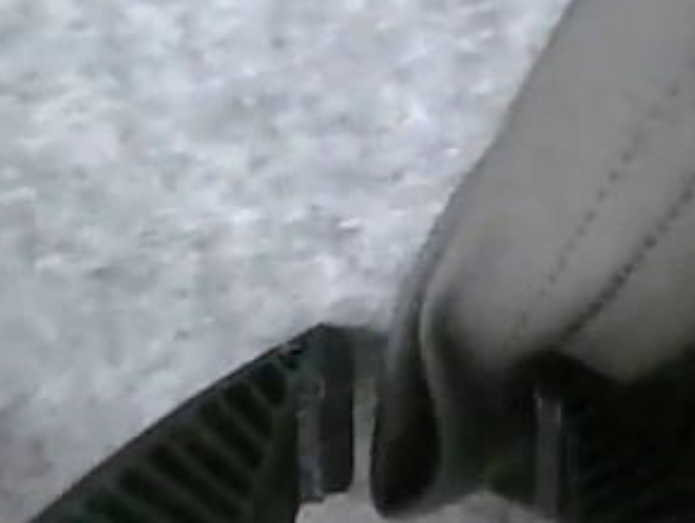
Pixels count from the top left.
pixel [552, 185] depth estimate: 0.102 metres
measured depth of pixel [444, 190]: 0.106 metres
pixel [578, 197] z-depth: 0.101 metres
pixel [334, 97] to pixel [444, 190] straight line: 0.015 metres
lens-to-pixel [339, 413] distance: 0.116 metres
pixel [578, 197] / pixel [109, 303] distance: 0.053 metres
